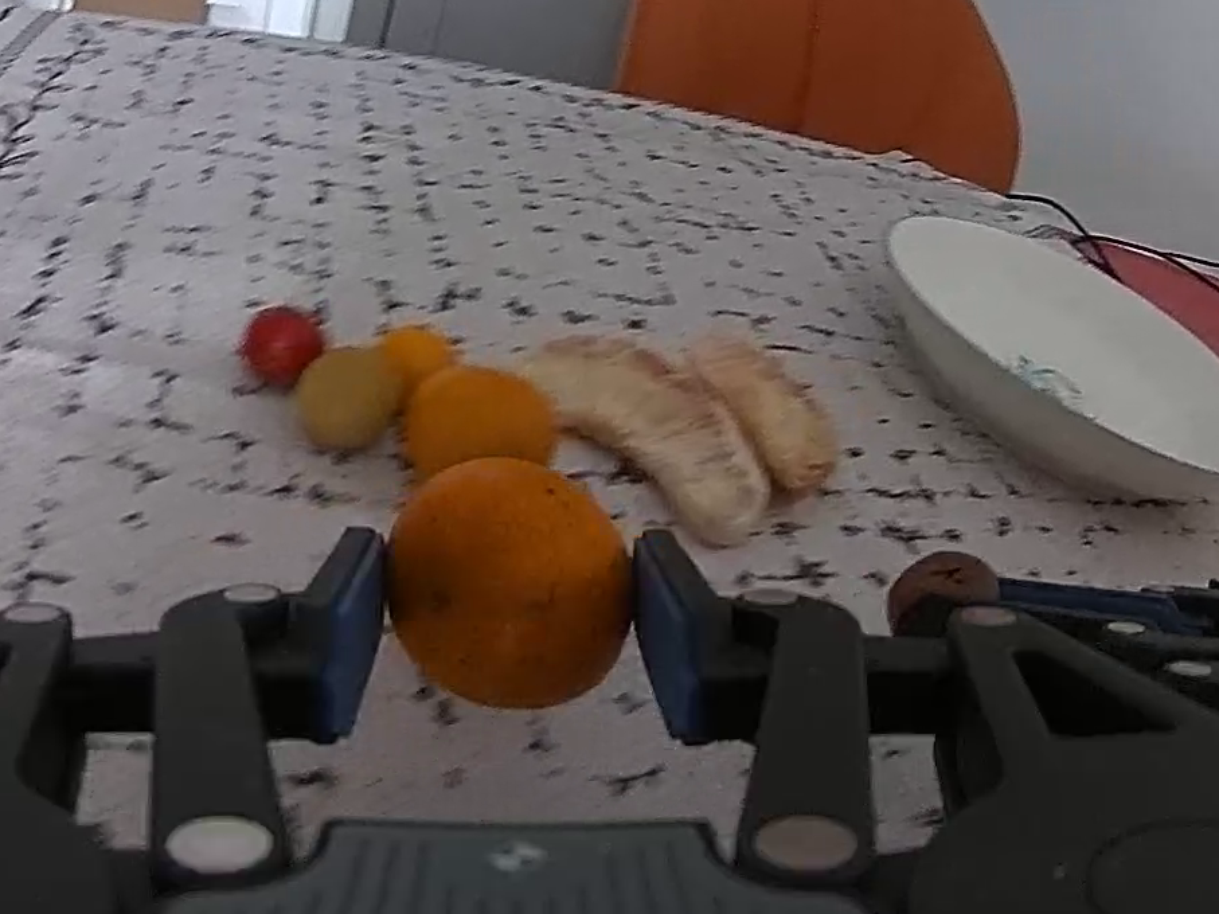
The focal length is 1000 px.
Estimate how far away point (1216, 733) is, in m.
0.062
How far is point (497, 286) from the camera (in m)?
0.350
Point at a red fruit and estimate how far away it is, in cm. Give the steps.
Pixel: (280, 343)
Edge pixels: (251, 375), (308, 311)
Apparent size = sqrt((308 - 251)^2 + (375 - 311)^2) = 86 px
Actual size ≈ 2.4 cm
Depth = focal length * actual size / apparent size = 1000 * 2.4 / 86 = 27.9 cm
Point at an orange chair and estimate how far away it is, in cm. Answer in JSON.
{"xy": [821, 36], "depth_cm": 93.3}
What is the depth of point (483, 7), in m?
1.773
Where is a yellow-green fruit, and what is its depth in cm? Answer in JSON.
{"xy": [347, 397], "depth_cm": 25.4}
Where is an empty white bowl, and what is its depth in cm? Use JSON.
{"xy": [1063, 359], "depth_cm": 43.1}
